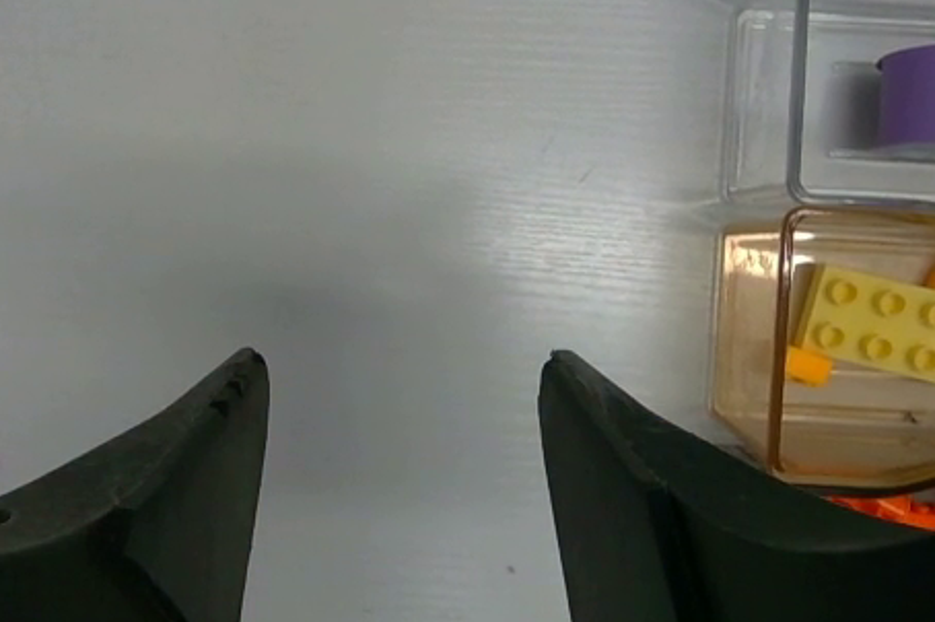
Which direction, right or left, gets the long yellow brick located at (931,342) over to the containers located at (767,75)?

Left

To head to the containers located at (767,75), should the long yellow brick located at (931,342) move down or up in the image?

Up

